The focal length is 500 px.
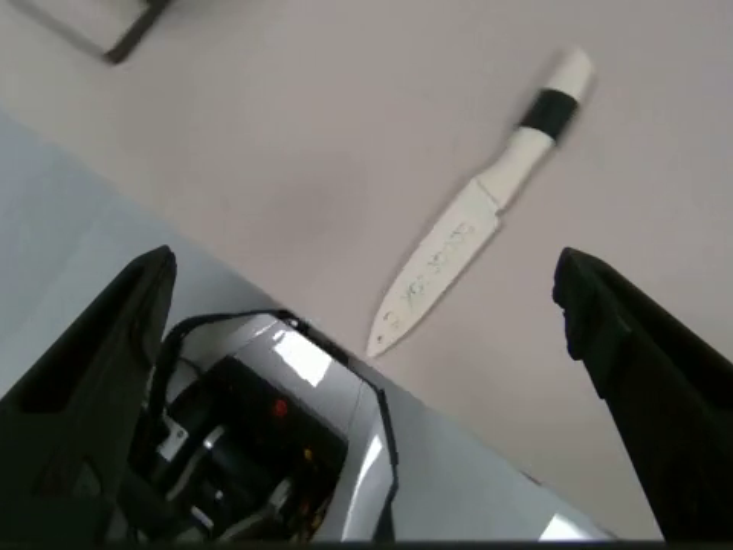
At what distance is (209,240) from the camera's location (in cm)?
29.5

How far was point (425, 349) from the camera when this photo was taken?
273mm

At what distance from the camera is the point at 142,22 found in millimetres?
319

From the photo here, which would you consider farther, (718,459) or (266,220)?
(266,220)

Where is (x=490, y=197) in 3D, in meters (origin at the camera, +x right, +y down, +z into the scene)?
(0.065, -0.041, 0.271)

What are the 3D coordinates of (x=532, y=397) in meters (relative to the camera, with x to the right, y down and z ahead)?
(0.085, 0.064, 0.264)

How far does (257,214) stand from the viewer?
292 millimetres

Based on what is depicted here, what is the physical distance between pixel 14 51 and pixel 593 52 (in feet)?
1.22

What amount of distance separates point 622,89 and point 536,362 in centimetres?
15.3

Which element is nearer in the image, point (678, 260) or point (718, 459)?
point (718, 459)

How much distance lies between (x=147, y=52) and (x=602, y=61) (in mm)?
273

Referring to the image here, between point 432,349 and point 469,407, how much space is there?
0.04m

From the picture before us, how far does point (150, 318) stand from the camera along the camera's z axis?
0.344 ft

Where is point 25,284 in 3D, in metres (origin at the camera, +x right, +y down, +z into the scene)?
(-0.851, 0.025, 1.195)

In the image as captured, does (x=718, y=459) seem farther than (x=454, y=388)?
No

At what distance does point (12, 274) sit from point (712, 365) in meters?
1.46

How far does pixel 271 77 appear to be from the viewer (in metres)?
0.30

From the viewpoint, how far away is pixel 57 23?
32.5 centimetres

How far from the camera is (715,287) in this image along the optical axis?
26.0cm

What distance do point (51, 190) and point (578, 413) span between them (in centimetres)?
128.0

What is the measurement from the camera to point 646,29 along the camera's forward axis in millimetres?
277
